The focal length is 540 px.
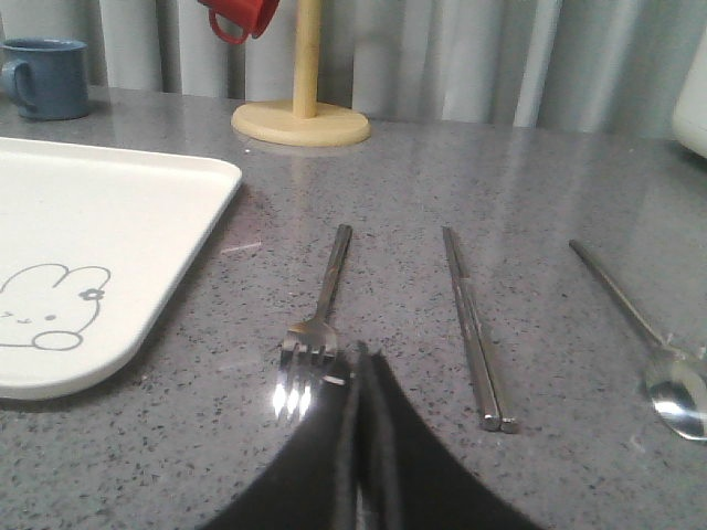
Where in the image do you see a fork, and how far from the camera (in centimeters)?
(322, 310), 27.6 centimeters

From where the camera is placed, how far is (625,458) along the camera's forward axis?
21.0 cm

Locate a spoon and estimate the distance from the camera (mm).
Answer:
(677, 390), 241 mm

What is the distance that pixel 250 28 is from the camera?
0.538 meters

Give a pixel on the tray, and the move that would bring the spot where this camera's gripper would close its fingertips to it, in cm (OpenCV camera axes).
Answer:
[98, 253], offset (-14.5, -3.1, 19.4)

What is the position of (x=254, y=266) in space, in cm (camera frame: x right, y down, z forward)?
(-5.5, 0.8, 31.4)

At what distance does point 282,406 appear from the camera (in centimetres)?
21.8

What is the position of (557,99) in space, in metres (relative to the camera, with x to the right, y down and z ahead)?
(0.268, -0.197, 0.708)

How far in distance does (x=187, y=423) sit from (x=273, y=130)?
1.237 feet

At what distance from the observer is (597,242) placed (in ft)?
1.268

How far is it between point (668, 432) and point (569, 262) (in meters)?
0.148

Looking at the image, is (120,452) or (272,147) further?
(272,147)

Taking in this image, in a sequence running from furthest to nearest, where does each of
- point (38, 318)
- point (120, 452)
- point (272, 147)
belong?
point (272, 147), point (38, 318), point (120, 452)

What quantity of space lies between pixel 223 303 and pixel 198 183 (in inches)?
6.51

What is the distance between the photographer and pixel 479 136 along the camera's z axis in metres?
0.621

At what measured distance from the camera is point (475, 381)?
23.8 cm

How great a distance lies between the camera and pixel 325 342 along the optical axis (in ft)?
0.794

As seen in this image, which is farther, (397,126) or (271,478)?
(397,126)

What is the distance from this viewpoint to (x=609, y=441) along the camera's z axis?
0.217 metres

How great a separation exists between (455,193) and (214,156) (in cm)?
21.2
